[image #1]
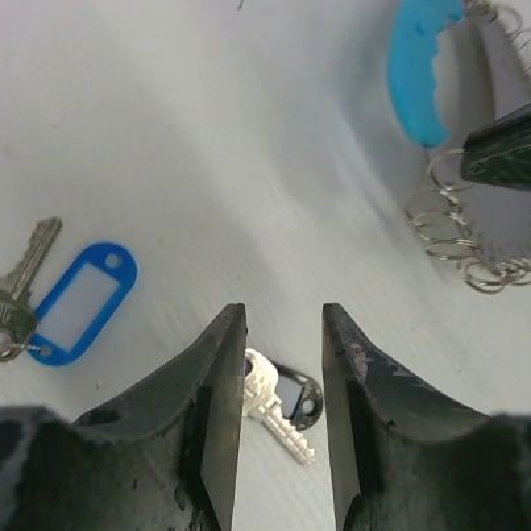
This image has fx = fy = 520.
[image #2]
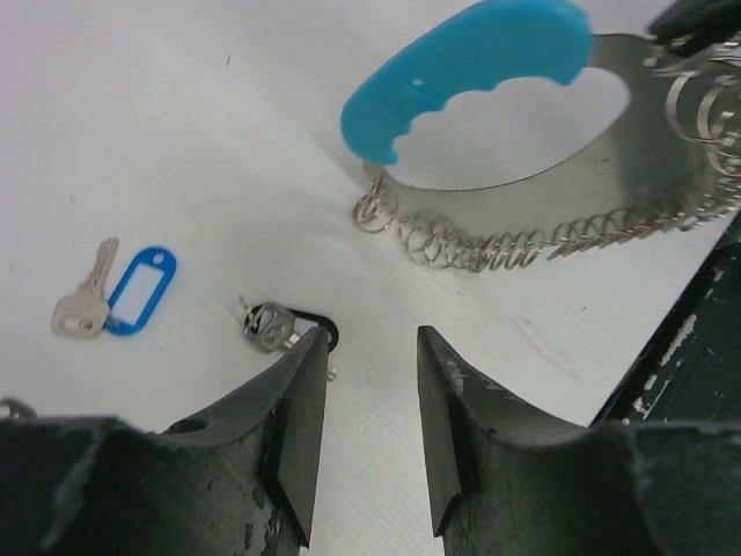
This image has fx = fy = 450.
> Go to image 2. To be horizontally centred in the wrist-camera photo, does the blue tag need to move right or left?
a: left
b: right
b
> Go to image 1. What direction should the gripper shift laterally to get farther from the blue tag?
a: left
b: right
b
